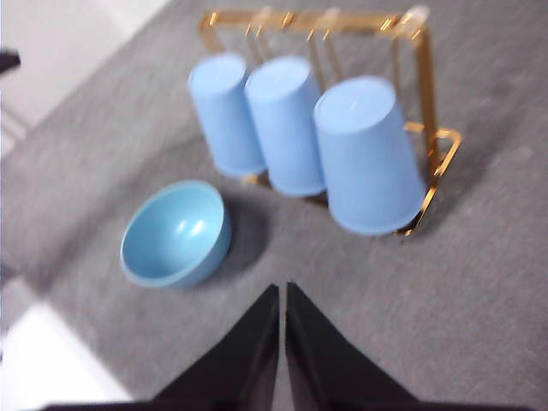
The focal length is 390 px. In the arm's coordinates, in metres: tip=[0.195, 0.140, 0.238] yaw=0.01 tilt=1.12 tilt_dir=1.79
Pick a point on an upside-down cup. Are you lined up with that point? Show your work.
Upside-down cup: at (368, 154)
Where the gripper would land if it went straight down: below the picture
Offset right in the picture ≈ 0.028 m
Offset up in the picture ≈ 0.141 m
Picture right, in the arm's axes = (cos(yaw), sin(yaw)) = (cos(0.01), sin(0.01)) = (1.000, 0.010)
Picture up, in the arm's axes = (-sin(yaw), cos(yaw)) = (-0.010, 1.000)
Move = offset right * picture right + offset up * picture up = 0.028 * (1.000, 0.010) + 0.141 * (-0.010, 1.000) = (0.027, 0.141) m
New position = tip + move = (0.195, 0.140) + (0.027, 0.141) = (0.222, 0.281) m
Length of the move = sqrt(0.027^2 + 0.141^2) = 0.144 m
Lined up (within 0.02 m)? 0.144 >= 0.02, so no
